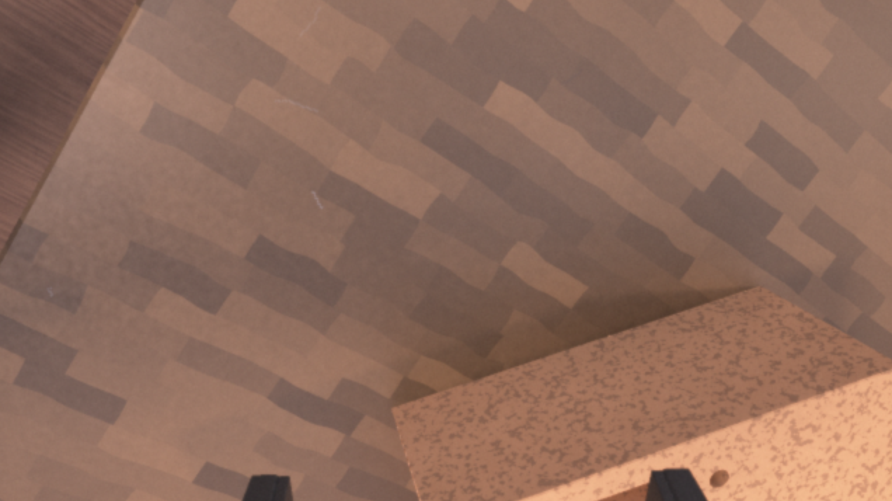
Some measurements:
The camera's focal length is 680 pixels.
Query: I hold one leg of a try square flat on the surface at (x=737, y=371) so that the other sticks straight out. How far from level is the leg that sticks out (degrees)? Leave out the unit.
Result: 0
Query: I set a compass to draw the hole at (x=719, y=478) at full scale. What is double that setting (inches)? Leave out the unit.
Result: 0.3
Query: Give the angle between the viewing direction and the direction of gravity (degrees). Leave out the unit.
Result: 25
